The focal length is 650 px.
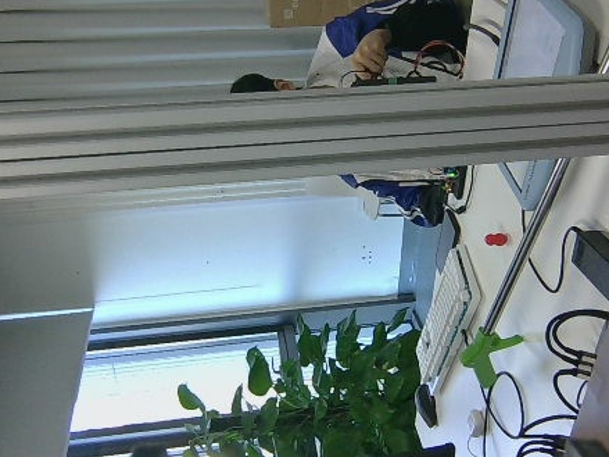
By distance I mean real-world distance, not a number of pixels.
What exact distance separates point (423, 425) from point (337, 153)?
138.9cm

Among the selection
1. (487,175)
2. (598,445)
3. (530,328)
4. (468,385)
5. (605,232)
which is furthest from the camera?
(468,385)

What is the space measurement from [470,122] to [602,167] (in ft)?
1.271

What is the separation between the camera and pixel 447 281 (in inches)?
52.91

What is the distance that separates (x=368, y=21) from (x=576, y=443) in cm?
153.3

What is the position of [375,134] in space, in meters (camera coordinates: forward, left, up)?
(0.483, -0.053, 0.071)

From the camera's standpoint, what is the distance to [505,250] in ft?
3.579

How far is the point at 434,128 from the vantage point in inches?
19.21

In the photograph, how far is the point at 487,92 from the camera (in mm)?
482

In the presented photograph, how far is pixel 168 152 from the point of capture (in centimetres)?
47.1

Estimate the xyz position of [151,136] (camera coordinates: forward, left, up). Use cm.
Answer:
(46.6, 11.0, 6.6)

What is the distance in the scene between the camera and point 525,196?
94.0cm

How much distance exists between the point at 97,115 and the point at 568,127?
0.356 m

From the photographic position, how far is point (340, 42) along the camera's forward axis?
162.5cm

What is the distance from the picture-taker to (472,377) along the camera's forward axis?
1.305 metres

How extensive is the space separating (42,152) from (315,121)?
0.197m

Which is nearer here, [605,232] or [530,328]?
[605,232]

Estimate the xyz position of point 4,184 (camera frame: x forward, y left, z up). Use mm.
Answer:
(472, 217, 32)

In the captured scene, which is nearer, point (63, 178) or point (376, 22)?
point (63, 178)

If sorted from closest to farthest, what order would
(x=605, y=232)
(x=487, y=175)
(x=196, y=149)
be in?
(x=196, y=149) → (x=605, y=232) → (x=487, y=175)

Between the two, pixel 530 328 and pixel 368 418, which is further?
pixel 368 418

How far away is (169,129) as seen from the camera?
1.534 ft

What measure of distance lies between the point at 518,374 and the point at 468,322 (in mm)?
209
